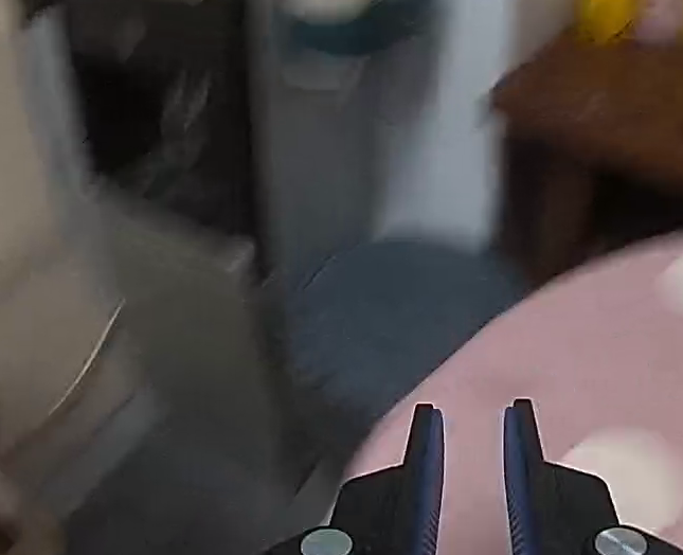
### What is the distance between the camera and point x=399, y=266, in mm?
855 mm or so.

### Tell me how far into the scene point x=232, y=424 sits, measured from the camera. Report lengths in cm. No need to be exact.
The depth is 102 cm.

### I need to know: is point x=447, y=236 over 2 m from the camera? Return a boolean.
false

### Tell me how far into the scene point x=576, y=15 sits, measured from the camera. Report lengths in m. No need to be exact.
It's about 0.85 m away.

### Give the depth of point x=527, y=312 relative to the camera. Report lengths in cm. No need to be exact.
Depth: 42 cm.

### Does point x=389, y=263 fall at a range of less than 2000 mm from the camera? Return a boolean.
true

